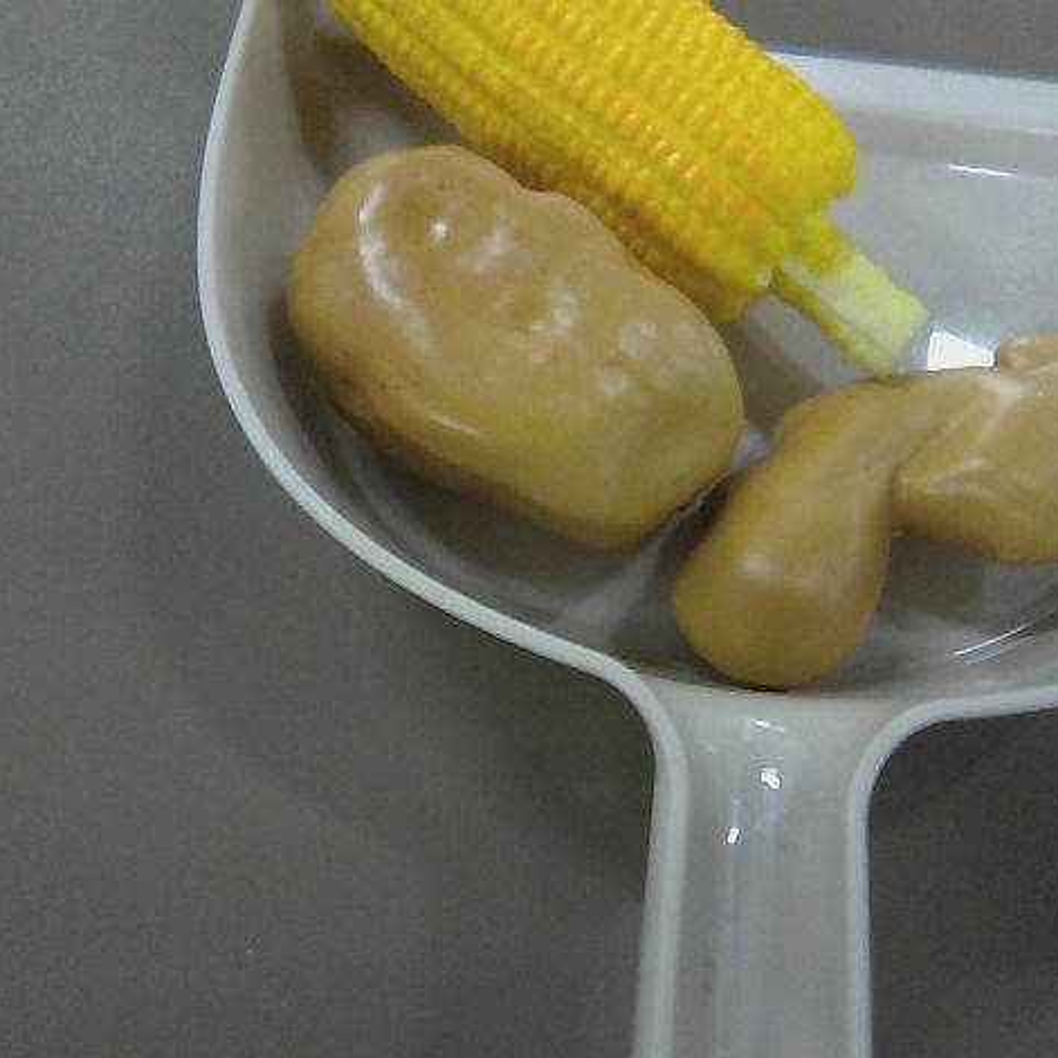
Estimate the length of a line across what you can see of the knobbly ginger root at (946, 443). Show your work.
Real size ~ 4.0 cm
Opposite edges: (914, 376), (1003, 561)
Size in pixels = sqrt((1003 - 914)**2 + (561 - 376)**2) = 205 px
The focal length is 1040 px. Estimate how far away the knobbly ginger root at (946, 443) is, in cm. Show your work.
Depth = focal length * real size / size in pixels = 1040 * 4.0 / 205 = 20.3 cm
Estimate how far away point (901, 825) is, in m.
0.22
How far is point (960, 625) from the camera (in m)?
0.23
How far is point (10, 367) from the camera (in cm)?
23.9
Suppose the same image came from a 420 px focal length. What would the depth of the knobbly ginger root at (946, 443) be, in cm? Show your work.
Depth = focal length * real size / size in pixels = 420 * 4.0 / 205 = 8.2 cm
